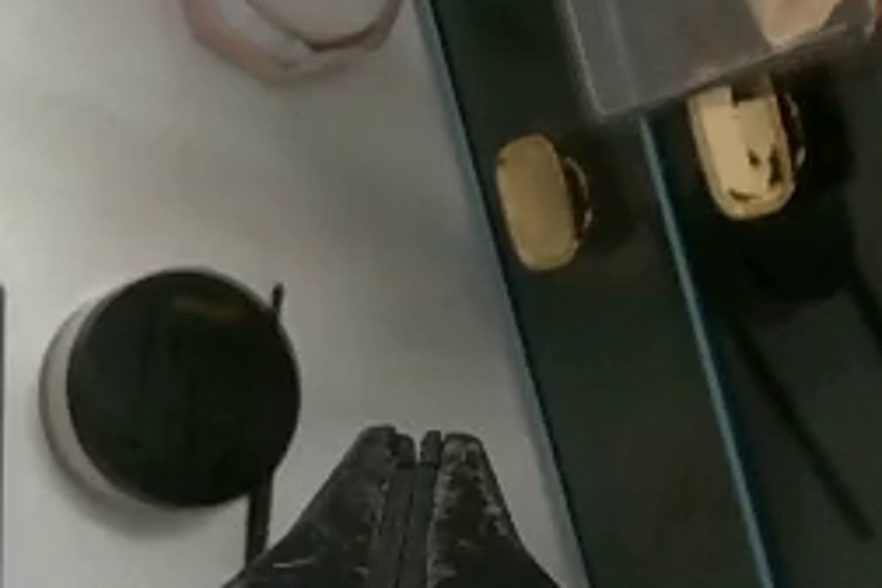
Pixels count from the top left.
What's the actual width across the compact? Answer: 65 millimeters
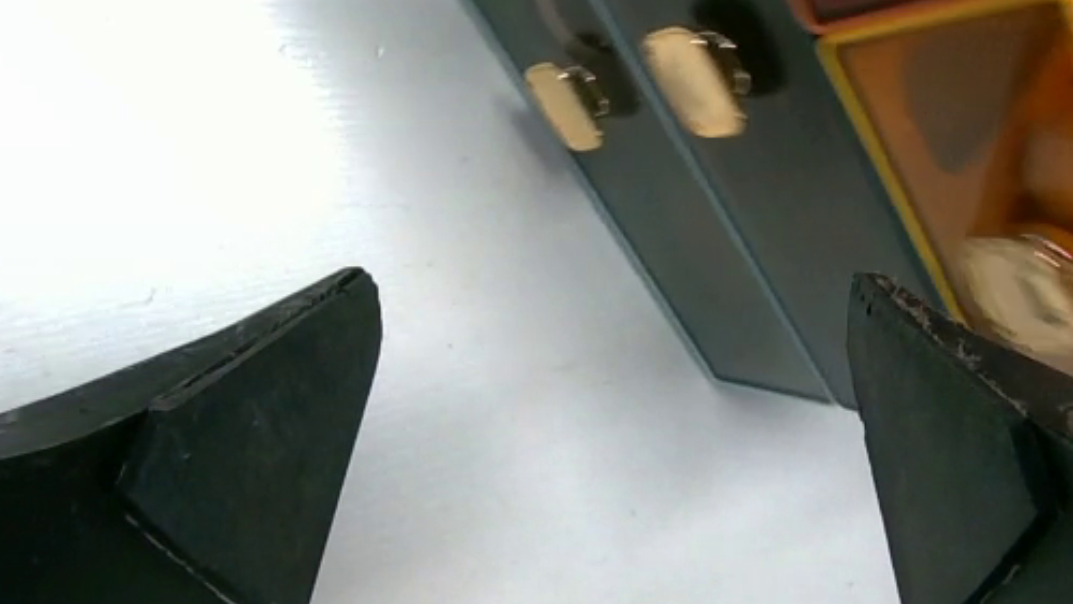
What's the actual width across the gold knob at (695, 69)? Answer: 26 millimeters
